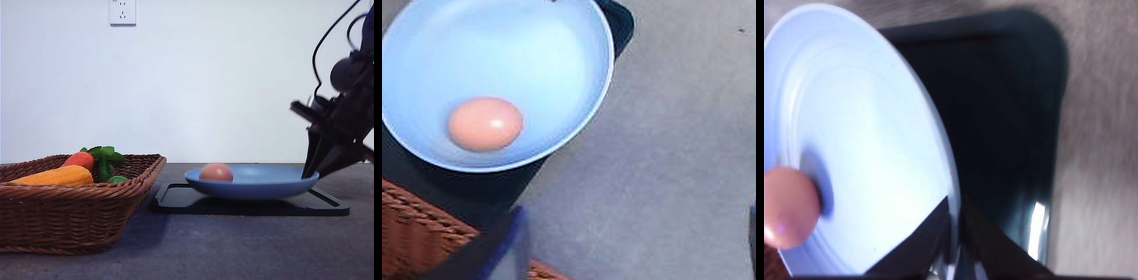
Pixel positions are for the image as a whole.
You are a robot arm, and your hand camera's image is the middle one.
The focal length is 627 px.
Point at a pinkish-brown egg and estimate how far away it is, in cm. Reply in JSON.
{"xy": [485, 122], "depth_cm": 50.3}
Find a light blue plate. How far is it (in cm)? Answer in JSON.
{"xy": [493, 35], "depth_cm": 59.2}
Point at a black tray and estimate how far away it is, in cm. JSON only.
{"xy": [622, 22], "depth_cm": 60.6}
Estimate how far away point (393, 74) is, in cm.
55.0
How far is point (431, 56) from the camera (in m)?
0.58
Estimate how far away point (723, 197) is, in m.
0.52
